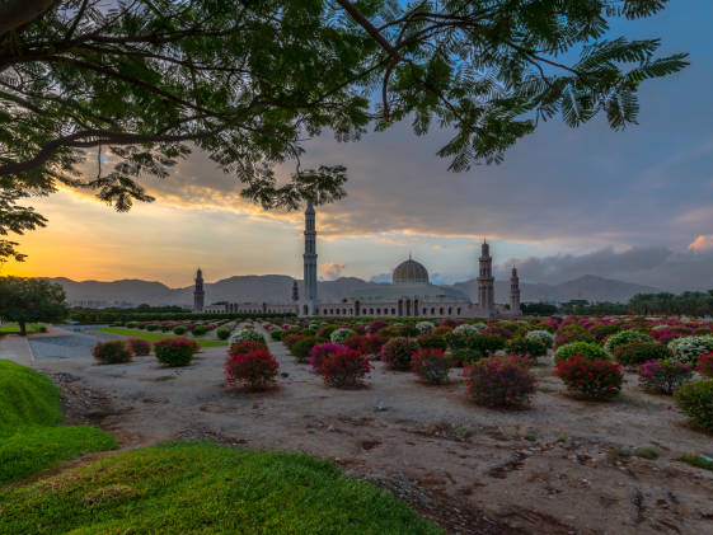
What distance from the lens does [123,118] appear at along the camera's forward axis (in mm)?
5397

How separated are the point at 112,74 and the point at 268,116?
1.89m

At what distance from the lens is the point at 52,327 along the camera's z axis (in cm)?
4002

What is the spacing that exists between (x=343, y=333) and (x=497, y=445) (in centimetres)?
1400

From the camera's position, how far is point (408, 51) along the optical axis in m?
3.93

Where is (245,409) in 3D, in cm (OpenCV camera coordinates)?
(-260, 333, 812)

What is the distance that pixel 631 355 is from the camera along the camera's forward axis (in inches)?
489

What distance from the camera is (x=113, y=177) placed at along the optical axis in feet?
19.1

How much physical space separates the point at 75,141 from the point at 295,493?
16.7 feet

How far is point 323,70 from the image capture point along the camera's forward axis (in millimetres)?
3915

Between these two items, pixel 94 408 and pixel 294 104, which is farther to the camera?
pixel 94 408

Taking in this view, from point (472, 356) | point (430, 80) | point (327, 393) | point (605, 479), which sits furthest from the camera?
point (472, 356)

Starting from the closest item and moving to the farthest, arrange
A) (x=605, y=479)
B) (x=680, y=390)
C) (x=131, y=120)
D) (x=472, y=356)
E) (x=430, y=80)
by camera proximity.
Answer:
(x=430, y=80), (x=605, y=479), (x=131, y=120), (x=680, y=390), (x=472, y=356)

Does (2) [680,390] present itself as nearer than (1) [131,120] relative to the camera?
No

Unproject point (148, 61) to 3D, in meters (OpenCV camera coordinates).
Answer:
(-2.67, -2.63, 4.40)

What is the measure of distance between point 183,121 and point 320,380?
906cm

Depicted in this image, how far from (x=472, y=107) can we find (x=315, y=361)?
9.91 metres

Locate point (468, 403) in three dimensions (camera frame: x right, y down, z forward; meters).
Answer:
(2.77, 3.39, 8.82)

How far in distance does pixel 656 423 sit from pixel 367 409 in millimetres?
5975

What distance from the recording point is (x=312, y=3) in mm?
3005

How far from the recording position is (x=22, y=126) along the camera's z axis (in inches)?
204

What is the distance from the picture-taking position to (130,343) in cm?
1758

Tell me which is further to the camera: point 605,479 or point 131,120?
point 131,120
